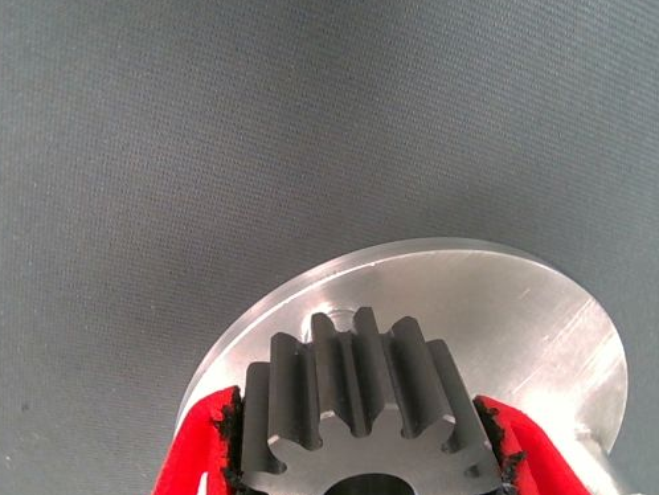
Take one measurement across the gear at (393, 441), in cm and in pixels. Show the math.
Real size: about 3.6 cm
Opposite edges: (243, 446), (486, 439)
Apparent size = sqrt((486 - 243)^2 + (446 - 439)^2) = 243 px
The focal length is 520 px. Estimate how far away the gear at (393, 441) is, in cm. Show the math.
Depth = focal length * real size / apparent size = 520 * 3.6 / 243 = 7.7 cm
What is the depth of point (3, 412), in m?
0.127
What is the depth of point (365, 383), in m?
0.078
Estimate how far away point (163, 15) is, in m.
0.094
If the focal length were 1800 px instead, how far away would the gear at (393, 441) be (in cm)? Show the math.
Depth = focal length * real size / apparent size = 1800 * 3.6 / 243 = 26.7 cm
